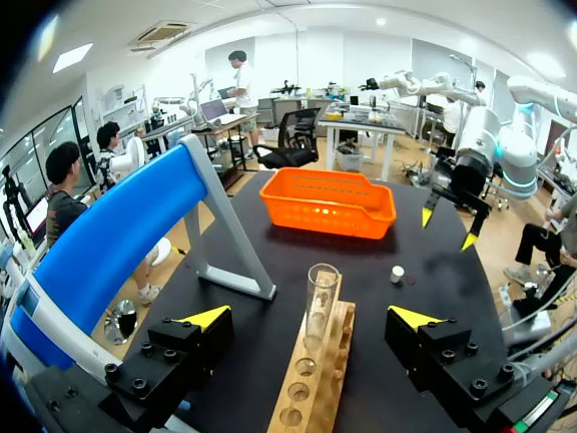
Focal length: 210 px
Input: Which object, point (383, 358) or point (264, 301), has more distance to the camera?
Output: Point (264, 301)
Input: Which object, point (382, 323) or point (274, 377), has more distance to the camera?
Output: Point (382, 323)
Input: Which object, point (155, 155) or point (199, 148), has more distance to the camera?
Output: Point (155, 155)
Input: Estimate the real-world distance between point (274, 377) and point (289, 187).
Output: Approximately 0.455 metres
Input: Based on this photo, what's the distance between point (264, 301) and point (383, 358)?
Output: Approximately 0.218 metres
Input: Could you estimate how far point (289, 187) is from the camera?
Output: Approximately 0.576 metres
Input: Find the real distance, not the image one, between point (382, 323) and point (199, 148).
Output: Approximately 0.362 metres
